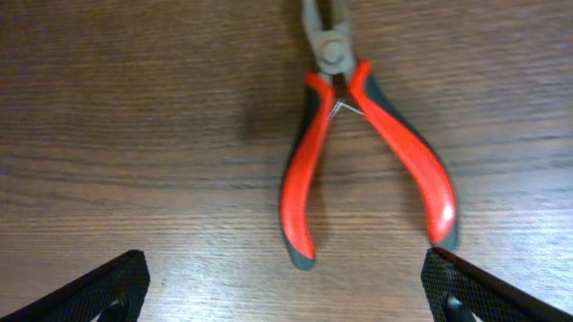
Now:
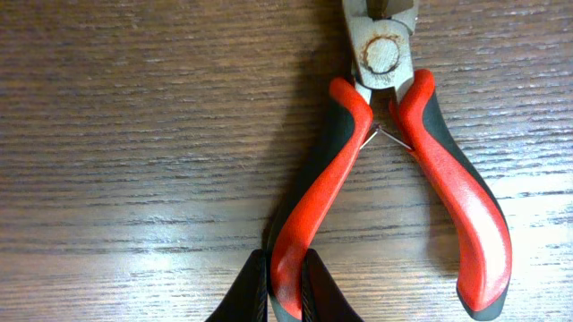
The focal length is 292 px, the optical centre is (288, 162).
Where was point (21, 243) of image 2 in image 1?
[134, 180]
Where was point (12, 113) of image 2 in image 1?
[144, 83]
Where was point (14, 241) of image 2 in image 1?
[130, 179]
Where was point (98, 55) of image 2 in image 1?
[201, 41]
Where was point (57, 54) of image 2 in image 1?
[177, 42]
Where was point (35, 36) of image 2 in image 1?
[166, 31]
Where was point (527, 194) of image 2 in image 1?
[525, 139]
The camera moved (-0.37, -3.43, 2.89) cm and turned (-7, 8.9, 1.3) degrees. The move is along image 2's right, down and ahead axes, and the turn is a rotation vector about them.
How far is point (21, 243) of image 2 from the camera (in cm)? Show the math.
Match in image 1: (134, 180)
Lens distortion: small
Without the rotation = (134, 180) rotated by (7, -8.9, -1.3) degrees = (71, 149)
Parallax in y = 149 − 243 = -94 px
Pixels from centre = 149 − 162 = -13 px
Depth = (focal length × move down − pixels from centre × move ahead) ÷ parallax = (292 × (-3.43) − (-13) × 2.89) ÷ (-94) = (-1001.56 − (-37.57)) ÷ (-94) = -963.99 ÷ (-94) = 10.3 cm
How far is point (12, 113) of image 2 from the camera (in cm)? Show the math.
Match in image 1: (144, 83)
Lens distortion: small
Without the rotation = (144, 83) rotated by (7, -8.9, -1.3) degrees = (72, 37)
Parallax in y = 37 − 113 = -76 px
Pixels from centre = 37 − 162 = -125 px
Depth = (focal length × move down − pixels from centre × move ahead) ÷ parallax = (292 × (-3.43) − (-125) × 2.89) ÷ (-76) = (-1001.56 − (-361.25)) ÷ (-76) = -640.31 ÷ (-76) = 8.4 cm
